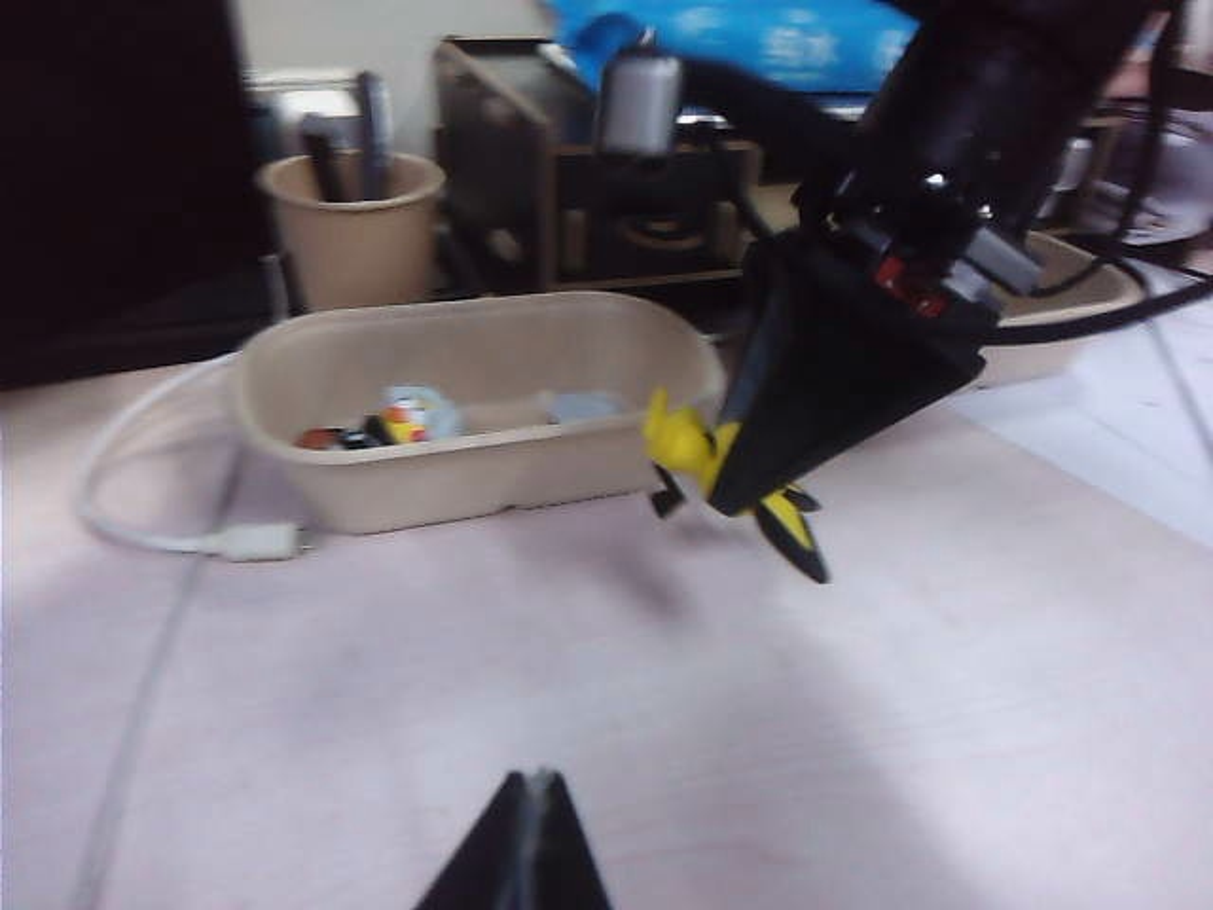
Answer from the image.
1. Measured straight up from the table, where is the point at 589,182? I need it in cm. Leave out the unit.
9
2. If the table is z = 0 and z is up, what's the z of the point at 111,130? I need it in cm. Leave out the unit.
12
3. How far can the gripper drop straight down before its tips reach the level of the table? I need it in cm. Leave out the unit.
13
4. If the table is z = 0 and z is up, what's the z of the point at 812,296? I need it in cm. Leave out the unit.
12
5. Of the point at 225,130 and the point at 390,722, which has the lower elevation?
point at 390,722
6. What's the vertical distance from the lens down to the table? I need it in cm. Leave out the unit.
22
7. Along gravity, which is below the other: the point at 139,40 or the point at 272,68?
point at 272,68
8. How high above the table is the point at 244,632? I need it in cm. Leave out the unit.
0
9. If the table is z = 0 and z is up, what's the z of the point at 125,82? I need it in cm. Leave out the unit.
14
